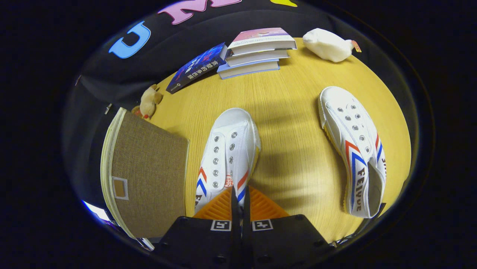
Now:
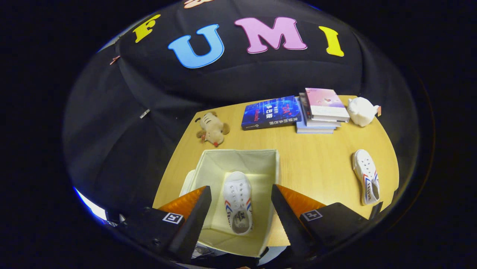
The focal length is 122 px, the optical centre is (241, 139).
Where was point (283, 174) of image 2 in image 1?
[193, 138]
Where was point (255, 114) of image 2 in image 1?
[179, 74]
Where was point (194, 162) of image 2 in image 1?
hidden
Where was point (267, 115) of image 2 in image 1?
[187, 69]
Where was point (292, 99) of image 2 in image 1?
[220, 46]
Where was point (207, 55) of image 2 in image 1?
[137, 42]
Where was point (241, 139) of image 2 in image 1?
[167, 104]
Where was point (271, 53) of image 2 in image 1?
[198, 16]
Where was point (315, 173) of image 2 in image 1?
hidden
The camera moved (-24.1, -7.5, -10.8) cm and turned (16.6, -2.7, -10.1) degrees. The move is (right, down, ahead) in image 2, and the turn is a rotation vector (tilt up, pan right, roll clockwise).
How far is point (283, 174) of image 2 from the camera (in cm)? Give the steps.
In image 1: (193, 138)
Lens distortion: too large to triangulate
Depth by eye ≈ 37.1 cm
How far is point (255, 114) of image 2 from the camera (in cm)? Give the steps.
In image 1: (179, 74)
Lens distortion: too large to triangulate
Depth by eye ≈ 55.7 cm
